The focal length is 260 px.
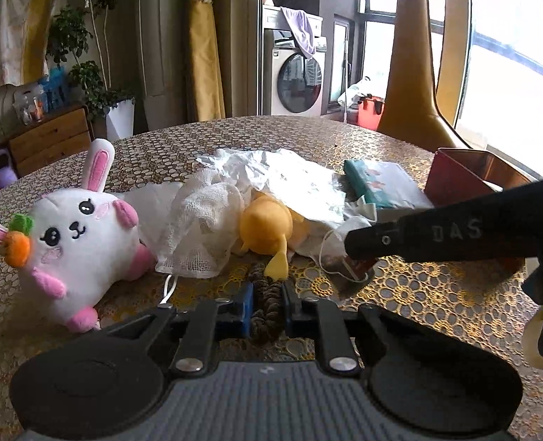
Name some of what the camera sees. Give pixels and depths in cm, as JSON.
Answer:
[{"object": "dark fuzzy scrunchie", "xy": [267, 300], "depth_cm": 13.1}]

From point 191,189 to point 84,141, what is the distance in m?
1.481

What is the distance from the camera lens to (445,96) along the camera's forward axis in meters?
0.732

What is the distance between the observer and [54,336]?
0.136 m

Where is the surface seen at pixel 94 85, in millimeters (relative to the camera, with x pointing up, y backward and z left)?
(820, -1150, 1055)

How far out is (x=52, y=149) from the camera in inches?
40.53

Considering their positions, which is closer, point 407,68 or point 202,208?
point 202,208

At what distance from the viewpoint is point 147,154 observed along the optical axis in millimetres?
402

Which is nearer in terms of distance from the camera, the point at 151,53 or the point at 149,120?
the point at 151,53

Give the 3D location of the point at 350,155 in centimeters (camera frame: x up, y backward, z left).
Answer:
(10.7, -41.2, -13.0)

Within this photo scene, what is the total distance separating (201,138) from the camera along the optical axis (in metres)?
0.455

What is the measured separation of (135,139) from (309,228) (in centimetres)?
43.5

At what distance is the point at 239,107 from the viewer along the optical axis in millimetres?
1502

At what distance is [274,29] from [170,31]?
657mm

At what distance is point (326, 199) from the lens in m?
0.257

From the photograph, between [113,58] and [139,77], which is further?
[139,77]

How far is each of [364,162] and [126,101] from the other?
1511 mm

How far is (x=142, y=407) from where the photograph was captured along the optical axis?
4.0 cm
